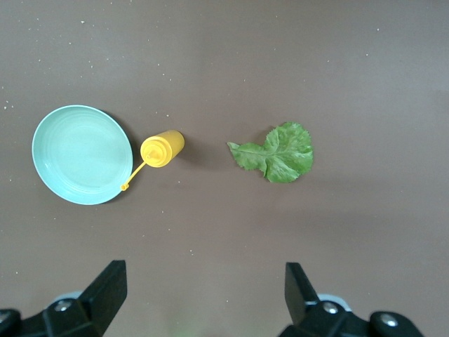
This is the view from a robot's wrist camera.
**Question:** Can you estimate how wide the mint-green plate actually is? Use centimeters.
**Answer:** 19.2 centimetres.

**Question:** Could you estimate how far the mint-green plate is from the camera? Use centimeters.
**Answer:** 54.5 centimetres.

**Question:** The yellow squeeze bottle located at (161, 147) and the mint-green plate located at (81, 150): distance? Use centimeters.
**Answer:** 24.8 centimetres.

